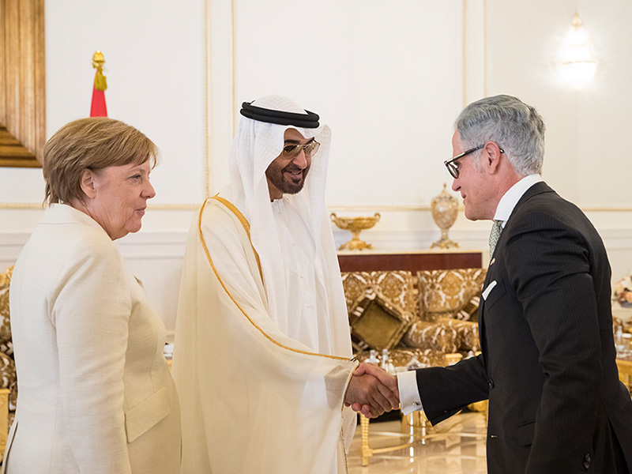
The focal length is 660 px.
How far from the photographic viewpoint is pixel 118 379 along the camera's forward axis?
161cm

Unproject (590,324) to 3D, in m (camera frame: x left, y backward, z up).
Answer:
(-0.62, -1.50, -0.20)

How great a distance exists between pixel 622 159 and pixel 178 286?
5.39 m

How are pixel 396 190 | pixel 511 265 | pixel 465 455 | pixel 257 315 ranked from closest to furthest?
1. pixel 511 265
2. pixel 257 315
3. pixel 465 455
4. pixel 396 190

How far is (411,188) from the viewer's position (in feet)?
22.9

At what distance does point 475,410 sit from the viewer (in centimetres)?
590

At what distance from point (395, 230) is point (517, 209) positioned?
5.18 m

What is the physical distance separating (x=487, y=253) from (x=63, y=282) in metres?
6.09

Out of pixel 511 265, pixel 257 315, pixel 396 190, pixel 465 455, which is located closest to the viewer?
pixel 511 265

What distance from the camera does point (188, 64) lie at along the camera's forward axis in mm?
6117

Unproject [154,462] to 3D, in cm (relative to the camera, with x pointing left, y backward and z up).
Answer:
(44, -180, -62)

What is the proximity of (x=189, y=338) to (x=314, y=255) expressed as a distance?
2.08 feet

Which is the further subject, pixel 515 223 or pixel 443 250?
pixel 443 250

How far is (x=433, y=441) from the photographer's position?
5.06 metres

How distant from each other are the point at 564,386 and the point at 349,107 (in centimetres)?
556

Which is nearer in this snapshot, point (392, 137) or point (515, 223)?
point (515, 223)

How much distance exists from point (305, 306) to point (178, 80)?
4068 mm

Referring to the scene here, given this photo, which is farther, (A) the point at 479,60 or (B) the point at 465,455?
(A) the point at 479,60

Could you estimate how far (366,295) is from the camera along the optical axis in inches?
228

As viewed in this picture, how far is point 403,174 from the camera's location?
6961 millimetres

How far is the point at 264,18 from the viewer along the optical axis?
21.1ft

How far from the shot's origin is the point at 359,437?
211 inches

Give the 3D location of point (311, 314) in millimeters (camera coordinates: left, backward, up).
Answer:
(17, -2619, -309)
